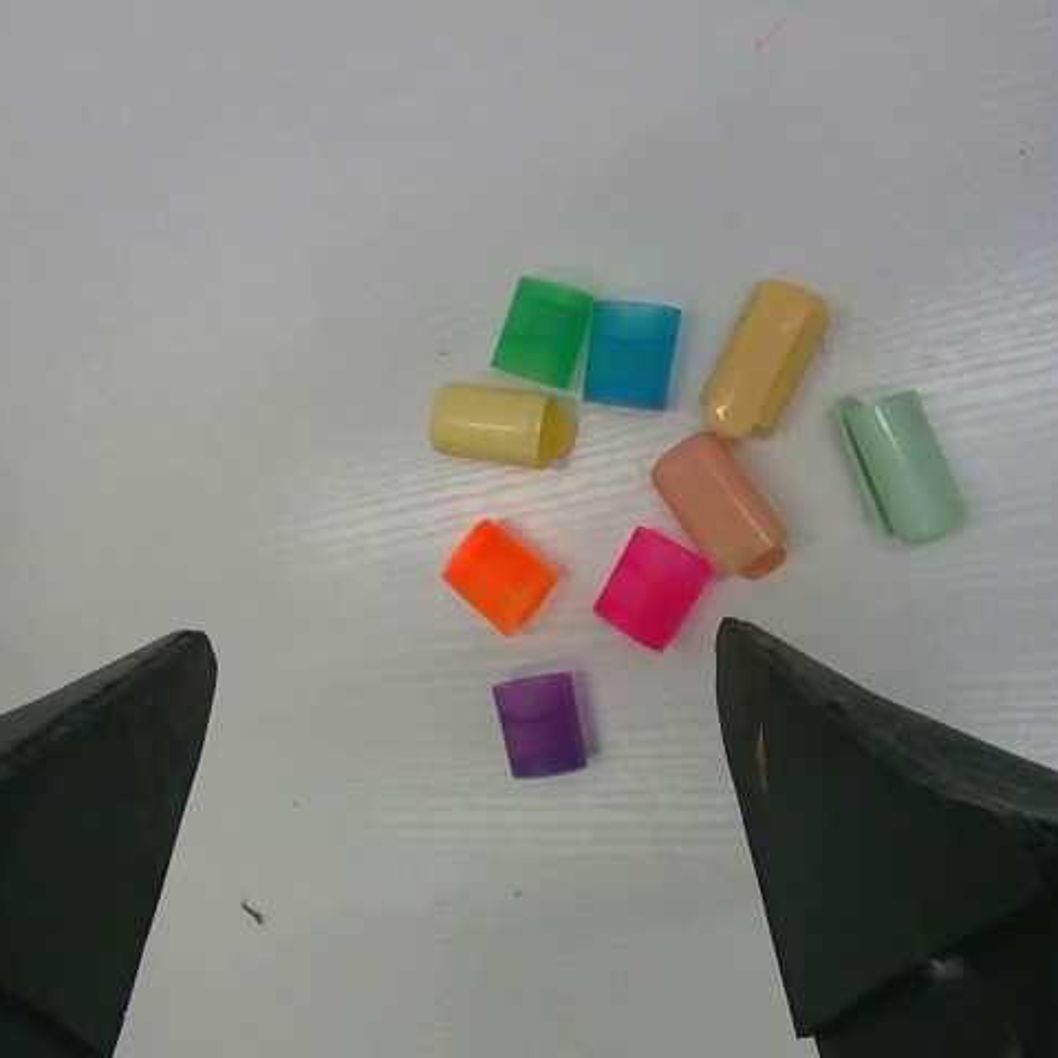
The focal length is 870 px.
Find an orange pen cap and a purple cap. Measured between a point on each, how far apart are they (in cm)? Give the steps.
Orange pen cap: at (704, 486), depth ~ 24.8 cm
Purple cap: at (538, 715), depth ~ 27.6 cm
Offset across the image ~ 8.4 cm
Depth offset = 27.6 - 24.8 = 2.8 cm
Total distance = sqrt(offset across the image**2 + depth offset**2) = sqrt(8.4**2 + 2.8**2) = 8.9 cm
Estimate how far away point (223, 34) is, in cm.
32.8
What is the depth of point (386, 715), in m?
0.310
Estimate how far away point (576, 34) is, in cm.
27.4
